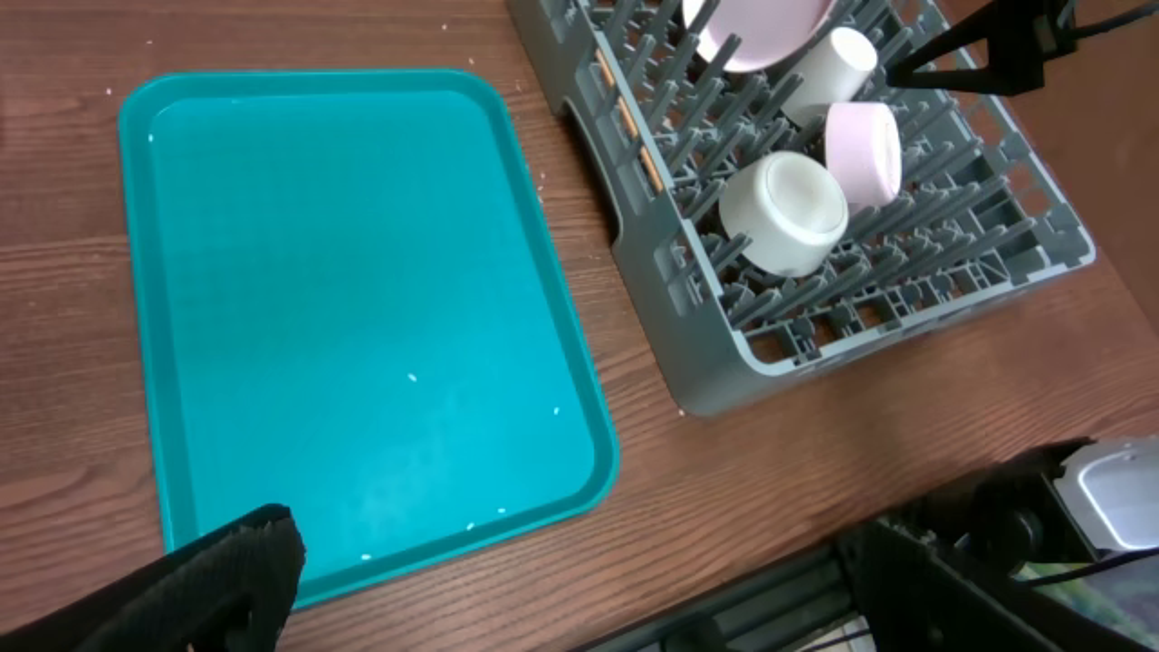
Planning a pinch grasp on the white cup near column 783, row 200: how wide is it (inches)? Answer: About 4.4 in, judging by the image.
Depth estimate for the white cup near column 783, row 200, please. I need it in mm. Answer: Close to 503 mm.
